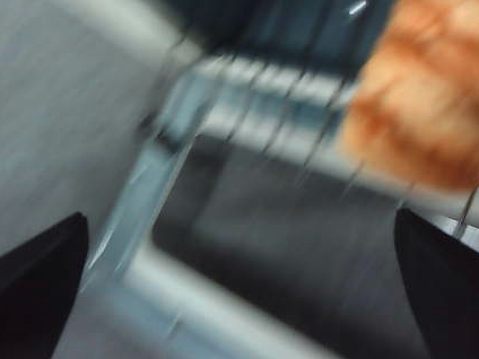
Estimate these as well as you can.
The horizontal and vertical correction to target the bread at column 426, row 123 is 60 millimetres to the right and 6 millimetres up.
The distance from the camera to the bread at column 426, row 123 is 168 millimetres.
